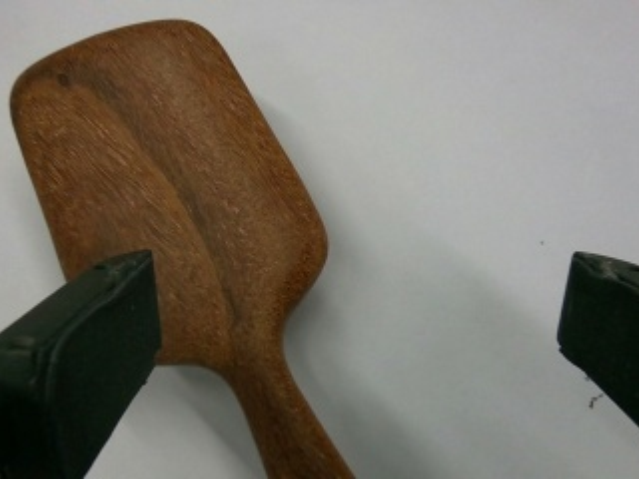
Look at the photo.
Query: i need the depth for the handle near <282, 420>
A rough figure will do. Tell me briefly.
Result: From the lens, the handle near <282, 420> is about 5 inches away.
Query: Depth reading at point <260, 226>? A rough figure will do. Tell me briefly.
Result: The distance from the camera to point <260, 226> is 5 inches.
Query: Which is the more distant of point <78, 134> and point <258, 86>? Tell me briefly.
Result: When point <78, 134> and point <258, 86> are compared by camera distance, the farther is point <258, 86>.
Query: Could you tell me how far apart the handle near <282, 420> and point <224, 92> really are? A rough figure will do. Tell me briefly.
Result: The 3D distance between the handle near <282, 420> and point <224, 92> comes to 4 inches.
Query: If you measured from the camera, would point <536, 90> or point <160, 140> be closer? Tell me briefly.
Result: Of point <536, 90> and point <160, 140>, the lower depth value goes to point <160, 140>.
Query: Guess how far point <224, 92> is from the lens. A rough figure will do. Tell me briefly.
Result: The range from the camera to point <224, 92> is 6 inches.
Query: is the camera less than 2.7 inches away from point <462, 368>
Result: No.
